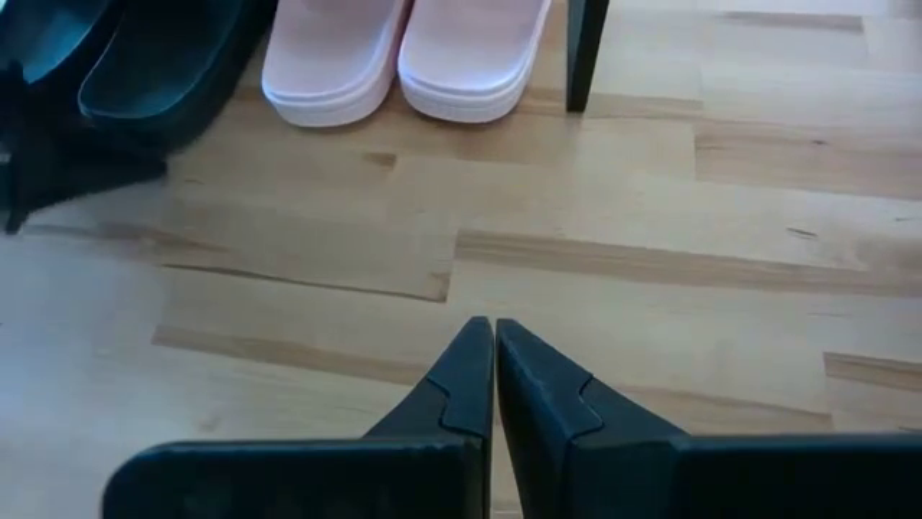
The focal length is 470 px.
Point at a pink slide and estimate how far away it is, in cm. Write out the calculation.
Position in the image: (471, 38)
Edges: (399, 61), (533, 61)
Apparent size = 533 - 399 = 134 px
Real size ~ 7.7 cm
Depth = focal length * real size / apparent size = 470 * 7.7 / 134 = 27.0 cm
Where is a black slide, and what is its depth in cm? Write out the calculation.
Position in the image: (162, 81)
Edges: (118, 26), (233, 88)
Apparent size = sqrt((233 - 118)**2 + (88 - 26)**2) = 131 px
Real size ~ 8.7 cm
Depth = focal length * real size / apparent size = 470 * 8.7 / 131 = 31.2 cm
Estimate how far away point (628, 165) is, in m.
0.268
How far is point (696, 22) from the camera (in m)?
0.299
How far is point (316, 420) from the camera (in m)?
0.232
